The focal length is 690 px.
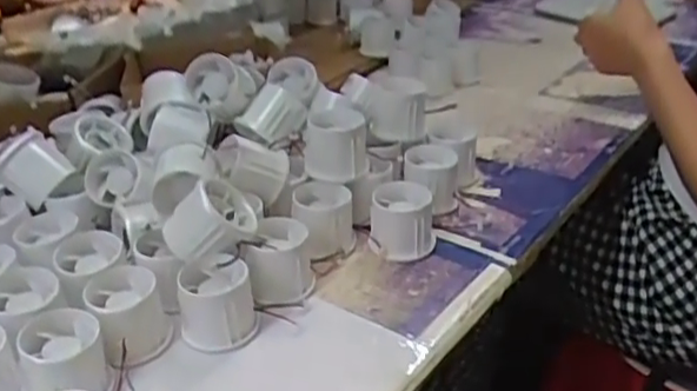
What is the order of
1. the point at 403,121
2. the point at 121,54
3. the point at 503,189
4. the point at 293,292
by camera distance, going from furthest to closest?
the point at 121,54 → the point at 403,121 → the point at 503,189 → the point at 293,292

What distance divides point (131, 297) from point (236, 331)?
8.1 cm

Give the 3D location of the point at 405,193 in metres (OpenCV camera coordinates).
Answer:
(0.050, -0.002, 0.612)

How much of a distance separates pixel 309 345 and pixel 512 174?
0.32m

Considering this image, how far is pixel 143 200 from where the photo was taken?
22.58 inches

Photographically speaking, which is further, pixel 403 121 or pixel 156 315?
pixel 403 121

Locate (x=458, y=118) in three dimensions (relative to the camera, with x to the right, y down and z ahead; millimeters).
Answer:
(121, -85, 763)

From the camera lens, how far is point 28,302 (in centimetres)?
50.3

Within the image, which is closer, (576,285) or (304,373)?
(304,373)

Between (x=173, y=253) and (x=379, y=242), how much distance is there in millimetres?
176

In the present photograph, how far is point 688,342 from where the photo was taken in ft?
2.54

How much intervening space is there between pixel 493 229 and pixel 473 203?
2.03 inches

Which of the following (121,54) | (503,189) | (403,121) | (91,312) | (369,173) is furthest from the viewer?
(121,54)

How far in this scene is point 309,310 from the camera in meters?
0.54

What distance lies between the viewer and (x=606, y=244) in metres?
0.83

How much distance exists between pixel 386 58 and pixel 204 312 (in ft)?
2.19

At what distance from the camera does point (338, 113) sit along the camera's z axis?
0.64m

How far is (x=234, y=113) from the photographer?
2.172ft

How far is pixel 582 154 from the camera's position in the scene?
2.555ft

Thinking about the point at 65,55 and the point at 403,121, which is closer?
the point at 403,121

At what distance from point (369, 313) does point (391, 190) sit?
0.390 ft

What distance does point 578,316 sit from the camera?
2.948 ft

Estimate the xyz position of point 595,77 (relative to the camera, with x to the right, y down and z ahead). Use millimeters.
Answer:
(360, -173, 1013)
